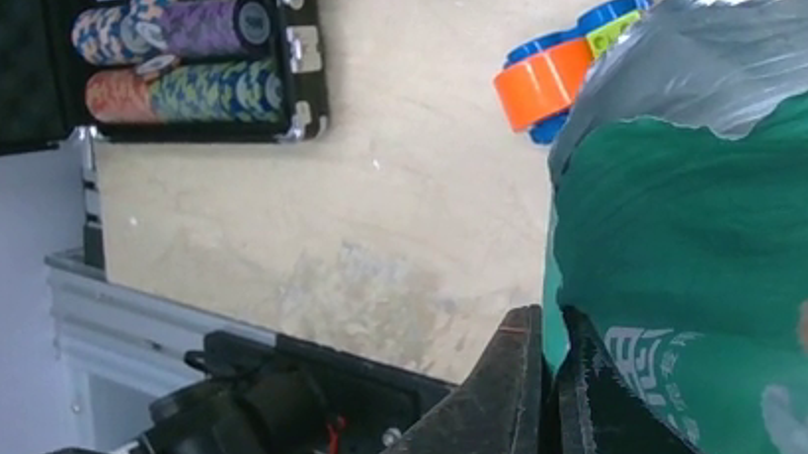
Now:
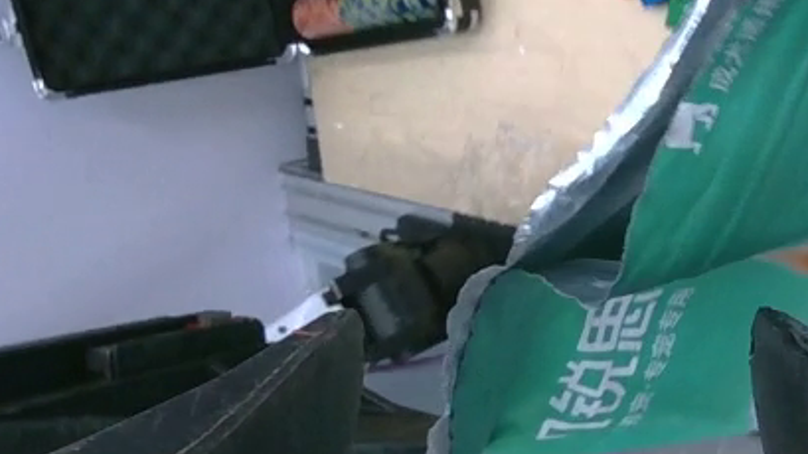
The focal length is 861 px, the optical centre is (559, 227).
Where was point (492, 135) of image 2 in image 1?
[333, 252]
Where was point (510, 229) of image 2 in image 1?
[350, 356]
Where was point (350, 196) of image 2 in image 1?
[141, 302]
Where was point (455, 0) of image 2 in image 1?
[303, 106]
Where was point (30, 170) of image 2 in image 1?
out of view
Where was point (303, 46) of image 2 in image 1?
[95, 130]
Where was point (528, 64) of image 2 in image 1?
[384, 181]
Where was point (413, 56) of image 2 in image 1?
[240, 155]
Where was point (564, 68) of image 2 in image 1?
[427, 190]
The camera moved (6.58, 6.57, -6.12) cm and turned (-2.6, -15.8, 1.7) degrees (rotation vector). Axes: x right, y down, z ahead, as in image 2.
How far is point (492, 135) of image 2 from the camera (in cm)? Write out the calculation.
In image 1: (333, 252)
Lens distortion: small
With the camera's turn undone = (333, 252) rotated by (2.6, 15.8, -1.7) degrees = (576, 216)
Parallax in x = 576 - 492 = 84 px
Pixels from centre = 576 - 559 = 17 px
Depth = (focal length × move right - pixels from centre × move ahead) / parallax = (861 × 6.58 - 17 × (-6.12)) / 84 = (5665.38 - (-104.04)) / 84 = 5769.42 / 84 = 68.7 cm
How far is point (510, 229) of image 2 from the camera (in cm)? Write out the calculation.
In image 1: (350, 356)
Lens distortion: small
With the camera's turn undone = (350, 356) rotated by (2.6, 15.8, -1.7) degrees = (595, 316)
Parallax in y = 316 - 229 = 87 px
Pixels from centre = 316 - 227 = 89 px
Depth = (focal length × move down - pixels from centre × move ahead) / parallax = (861 × 6.57 - 89 × (-6.12)) / 87 = (5656.77 - (-544.68)) / 87 = 6201.45 / 87 = 71.3 cm
